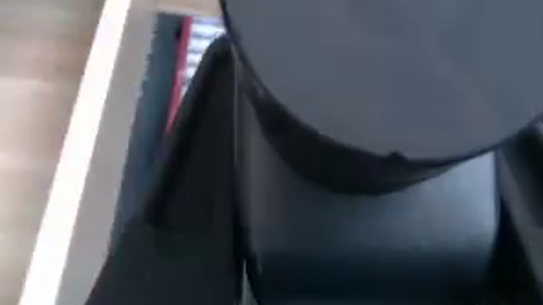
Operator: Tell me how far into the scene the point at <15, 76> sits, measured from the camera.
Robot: The range from the camera to the point at <15, 76> is 765 millimetres.
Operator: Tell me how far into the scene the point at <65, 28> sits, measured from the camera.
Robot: The range from the camera to the point at <65, 28> is 818 millimetres.
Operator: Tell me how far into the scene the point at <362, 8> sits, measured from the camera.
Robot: The range from the camera to the point at <362, 8> is 54 millimetres.
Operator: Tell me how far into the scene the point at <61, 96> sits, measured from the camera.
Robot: The range from the camera to the point at <61, 96> is 756 millimetres.
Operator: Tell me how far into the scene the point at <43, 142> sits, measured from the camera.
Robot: The range from the camera to the point at <43, 142> is 716 millimetres.
